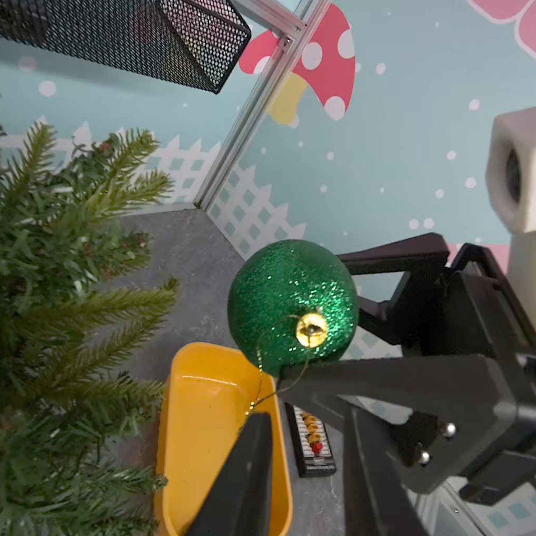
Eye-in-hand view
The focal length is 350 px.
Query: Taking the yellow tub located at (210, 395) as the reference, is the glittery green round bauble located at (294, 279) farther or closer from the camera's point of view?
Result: closer
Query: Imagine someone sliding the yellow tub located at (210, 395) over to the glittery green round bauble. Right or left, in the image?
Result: right
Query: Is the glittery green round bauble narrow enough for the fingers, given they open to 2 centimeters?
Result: Nope
